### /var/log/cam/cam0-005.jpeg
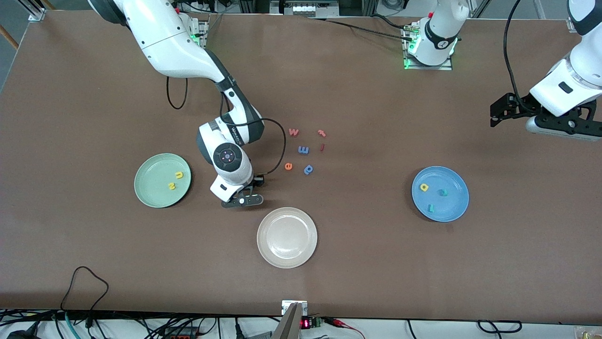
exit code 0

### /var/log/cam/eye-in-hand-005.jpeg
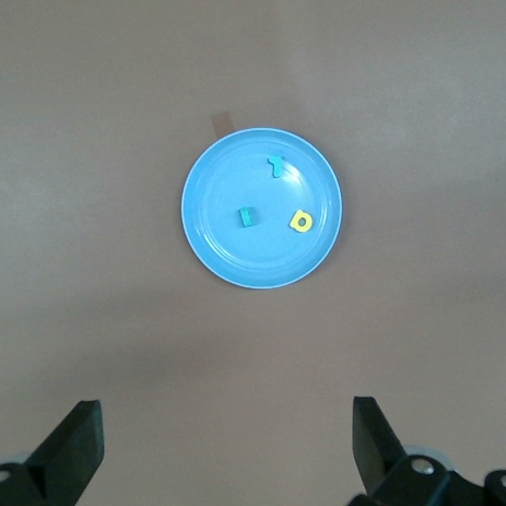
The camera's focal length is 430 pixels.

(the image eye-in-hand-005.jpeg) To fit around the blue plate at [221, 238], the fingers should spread 7.8 inches.
